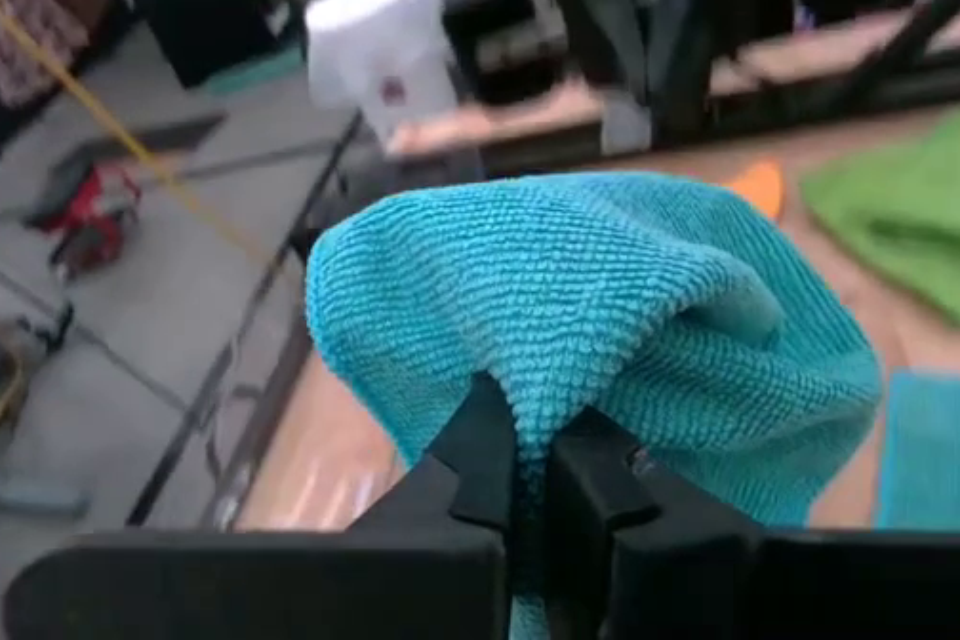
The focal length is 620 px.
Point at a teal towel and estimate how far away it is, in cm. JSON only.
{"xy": [604, 286], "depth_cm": 9.6}
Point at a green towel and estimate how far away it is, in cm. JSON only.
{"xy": [943, 204], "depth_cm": 43.7}
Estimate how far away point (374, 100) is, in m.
2.472
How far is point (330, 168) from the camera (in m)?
2.827
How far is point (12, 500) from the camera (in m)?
1.881
